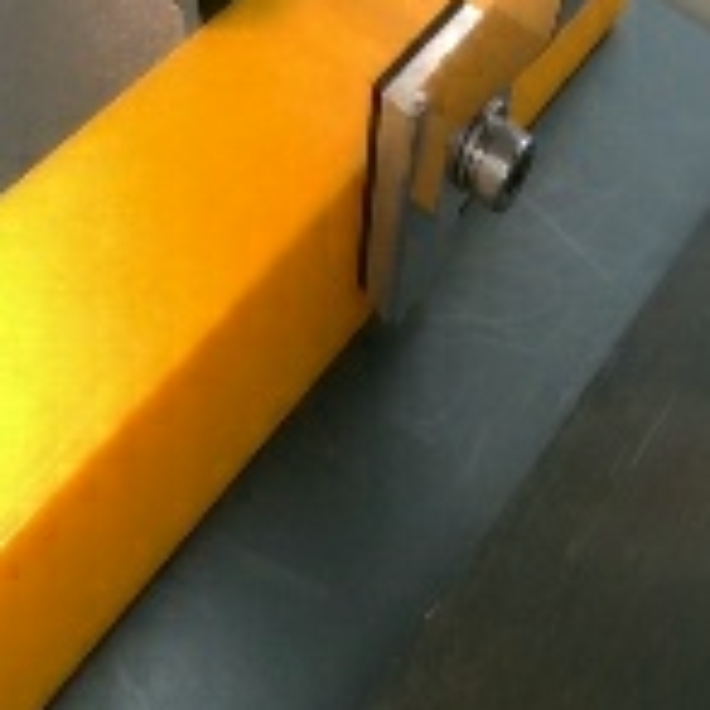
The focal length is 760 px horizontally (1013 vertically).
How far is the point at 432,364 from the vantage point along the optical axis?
0.496 feet

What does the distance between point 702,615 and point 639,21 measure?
5.57 inches

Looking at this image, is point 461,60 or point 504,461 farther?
point 504,461

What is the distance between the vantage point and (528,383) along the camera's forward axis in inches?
6.00

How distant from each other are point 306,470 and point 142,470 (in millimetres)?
41

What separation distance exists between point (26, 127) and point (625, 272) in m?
0.134

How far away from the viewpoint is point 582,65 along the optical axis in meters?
0.193

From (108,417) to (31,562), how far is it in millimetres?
17

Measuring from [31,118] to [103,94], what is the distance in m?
0.017

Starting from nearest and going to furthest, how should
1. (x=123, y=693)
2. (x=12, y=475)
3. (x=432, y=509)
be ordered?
(x=12, y=475) → (x=123, y=693) → (x=432, y=509)

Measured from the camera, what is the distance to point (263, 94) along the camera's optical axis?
12.0 cm

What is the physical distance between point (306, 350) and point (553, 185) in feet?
0.251

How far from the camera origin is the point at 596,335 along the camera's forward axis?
0.523 ft

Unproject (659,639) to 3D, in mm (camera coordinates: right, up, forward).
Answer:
(37, -27, 97)

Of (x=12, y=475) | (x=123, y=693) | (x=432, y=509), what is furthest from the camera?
(x=432, y=509)

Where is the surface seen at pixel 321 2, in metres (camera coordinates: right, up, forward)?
(-0.006, 0.047, 0.132)

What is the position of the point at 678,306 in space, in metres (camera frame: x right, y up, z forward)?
(0.060, 0.007, 0.146)

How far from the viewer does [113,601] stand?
113 millimetres

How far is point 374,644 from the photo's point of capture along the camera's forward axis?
127 millimetres

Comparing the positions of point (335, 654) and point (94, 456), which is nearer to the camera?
point (94, 456)

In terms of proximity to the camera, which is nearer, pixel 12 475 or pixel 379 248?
pixel 12 475

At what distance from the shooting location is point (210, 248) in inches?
4.17

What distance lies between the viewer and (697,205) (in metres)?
0.178
